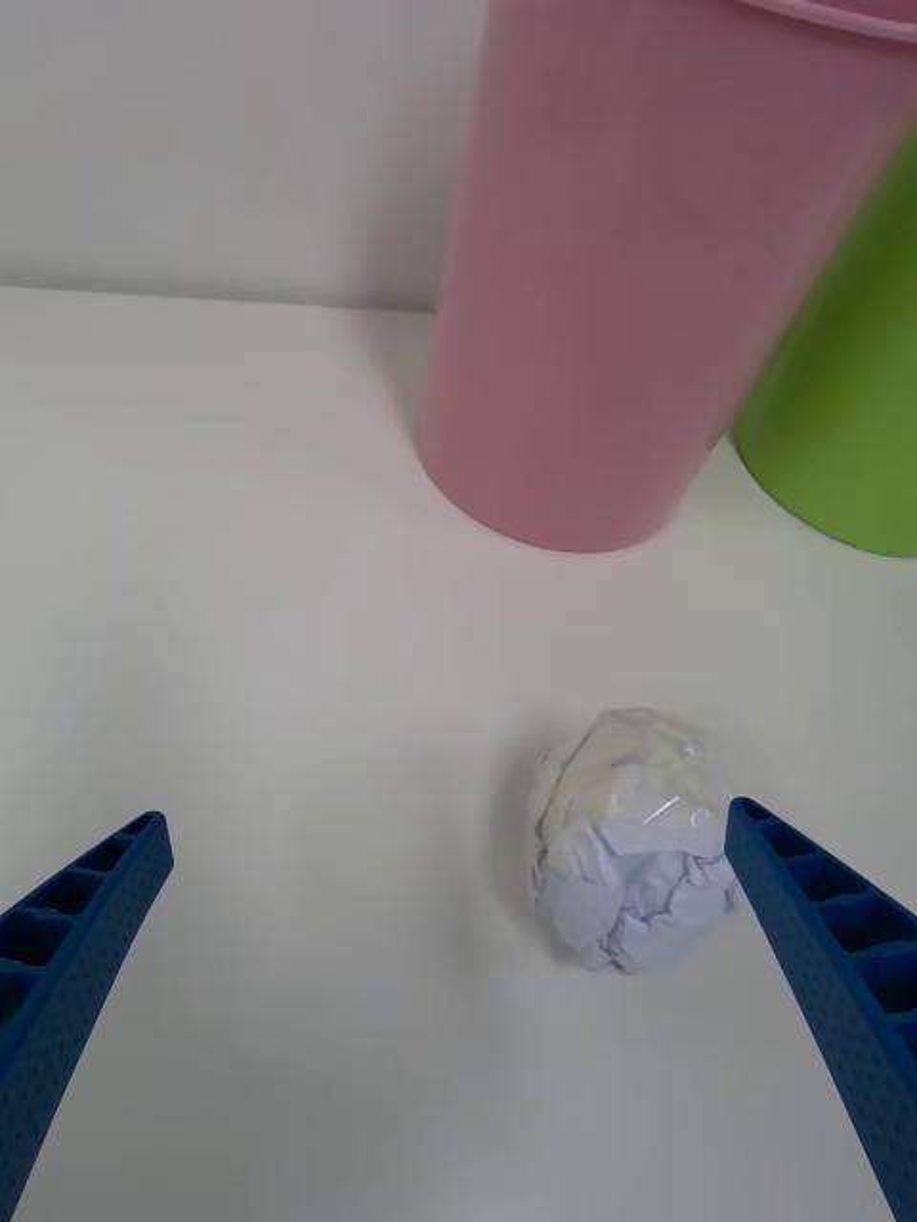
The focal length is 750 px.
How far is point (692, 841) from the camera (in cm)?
21.3
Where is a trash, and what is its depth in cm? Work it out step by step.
Location: (629, 842)
Opposite edges: (619, 711), (637, 970)
Span in the image = sqrt((637 - 619)**2 + (970 - 711)**2) = 260 px
Actual span ~ 7.8 cm
Distance = focal length * actual span / span in the image = 750 * 7.8 / 260 = 22.5 cm
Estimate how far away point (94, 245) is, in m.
0.430
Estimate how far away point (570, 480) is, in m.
0.336
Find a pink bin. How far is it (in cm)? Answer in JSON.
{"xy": [648, 268], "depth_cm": 25.8}
